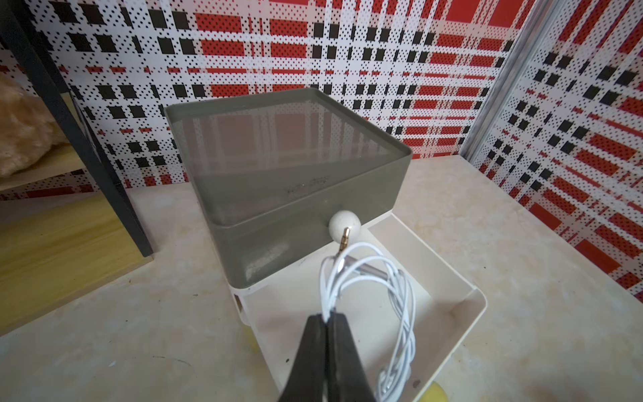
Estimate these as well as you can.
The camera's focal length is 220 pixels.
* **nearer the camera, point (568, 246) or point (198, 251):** point (198, 251)
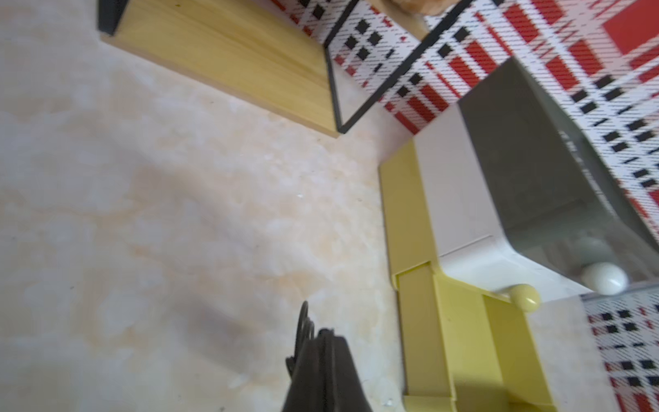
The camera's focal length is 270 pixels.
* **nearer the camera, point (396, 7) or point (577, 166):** point (577, 166)
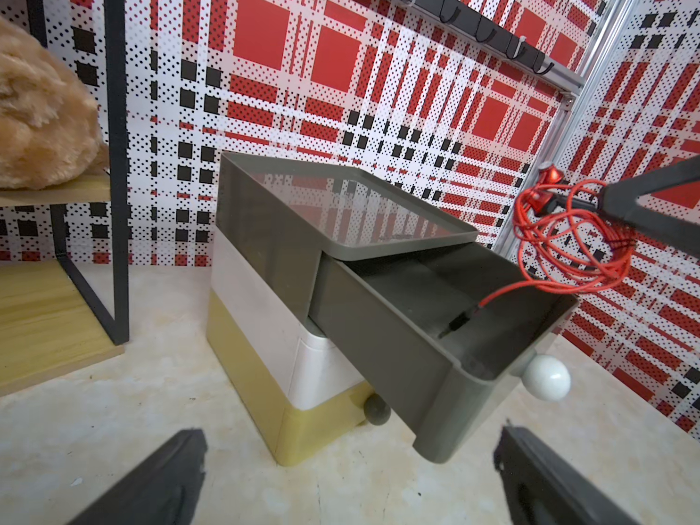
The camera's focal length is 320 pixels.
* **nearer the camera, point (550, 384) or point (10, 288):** point (550, 384)
